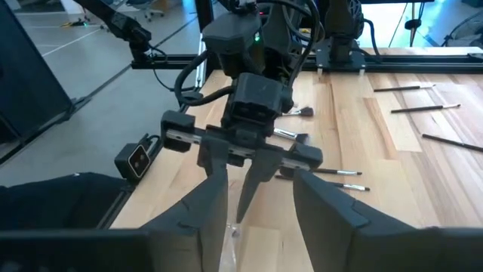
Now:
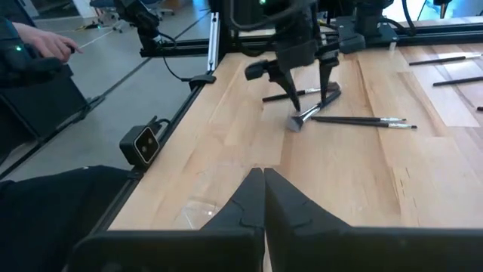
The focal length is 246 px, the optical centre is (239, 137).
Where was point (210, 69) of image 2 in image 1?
[197, 85]
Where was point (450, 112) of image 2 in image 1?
[401, 137]
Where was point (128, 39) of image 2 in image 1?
[116, 39]
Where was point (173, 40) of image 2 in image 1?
[164, 53]
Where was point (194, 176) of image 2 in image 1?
[181, 190]
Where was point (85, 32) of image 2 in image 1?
[71, 29]
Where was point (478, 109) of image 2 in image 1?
[422, 136]
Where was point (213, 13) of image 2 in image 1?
[202, 34]
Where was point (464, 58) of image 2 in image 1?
[419, 88]
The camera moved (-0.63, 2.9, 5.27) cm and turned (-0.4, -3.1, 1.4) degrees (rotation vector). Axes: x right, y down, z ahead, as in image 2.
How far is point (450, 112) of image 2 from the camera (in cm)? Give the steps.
Match in image 1: (401, 137)
Lens distortion: small
With the camera's turn undone = (401, 137) rotated by (0.4, 3.1, -1.4) degrees = (421, 131)
Parallax in x = 421 - 450 = -29 px
Pixels from centre = 421 - 239 = 182 px
Depth = (focal length · move right - pixels from centre · move ahead) / parallax = (246 · (-0.63) - 182 · 5.27) / (-29) = (-154.98 - 959.14) / (-29) = -1114.12 / (-29) = 38.4 cm
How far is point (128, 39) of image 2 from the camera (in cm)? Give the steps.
Match in image 1: (116, 39)
Lens distortion: small
With the camera's turn undone = (116, 39) rotated by (0.4, 3.1, -1.4) degrees = (130, 42)
Parallax in y = 42 - 39 = 3 px, too small to triangulate
Depth by eye ≈ 390.1 cm
